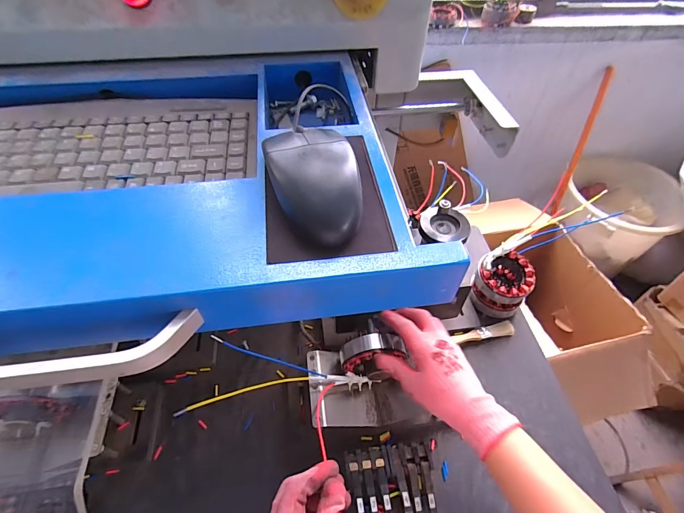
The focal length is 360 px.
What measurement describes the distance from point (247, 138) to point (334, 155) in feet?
0.42

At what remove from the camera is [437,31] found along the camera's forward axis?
1.04 metres

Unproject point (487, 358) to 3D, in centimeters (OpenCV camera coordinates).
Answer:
(22.8, 16.0, 56.2)

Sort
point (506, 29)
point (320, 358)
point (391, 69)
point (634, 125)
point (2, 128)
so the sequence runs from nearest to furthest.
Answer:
1. point (2, 128)
2. point (391, 69)
3. point (320, 358)
4. point (506, 29)
5. point (634, 125)

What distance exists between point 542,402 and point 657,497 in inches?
34.91

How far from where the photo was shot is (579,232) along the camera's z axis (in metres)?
1.27

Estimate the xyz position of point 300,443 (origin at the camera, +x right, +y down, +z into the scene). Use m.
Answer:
(-0.055, 0.245, 0.468)

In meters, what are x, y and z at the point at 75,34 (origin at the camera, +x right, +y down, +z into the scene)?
(-0.260, -0.216, 0.348)

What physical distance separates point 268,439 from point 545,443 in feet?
1.22

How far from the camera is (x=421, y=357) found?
15.13 inches

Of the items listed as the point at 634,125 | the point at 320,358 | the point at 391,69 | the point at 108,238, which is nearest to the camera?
the point at 108,238

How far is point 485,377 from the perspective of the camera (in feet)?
1.77

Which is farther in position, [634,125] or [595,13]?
[634,125]

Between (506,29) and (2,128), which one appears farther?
(506,29)

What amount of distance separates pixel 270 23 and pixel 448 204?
0.28 m

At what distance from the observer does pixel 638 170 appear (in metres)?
1.32

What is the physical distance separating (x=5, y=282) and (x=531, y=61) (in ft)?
4.55

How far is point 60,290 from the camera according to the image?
0.737ft

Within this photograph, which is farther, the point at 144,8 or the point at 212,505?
the point at 212,505

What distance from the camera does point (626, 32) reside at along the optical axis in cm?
104.7

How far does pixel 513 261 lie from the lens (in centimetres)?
58.6

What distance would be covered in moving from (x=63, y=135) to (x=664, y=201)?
66.47 inches

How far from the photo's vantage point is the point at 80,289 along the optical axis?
0.23m
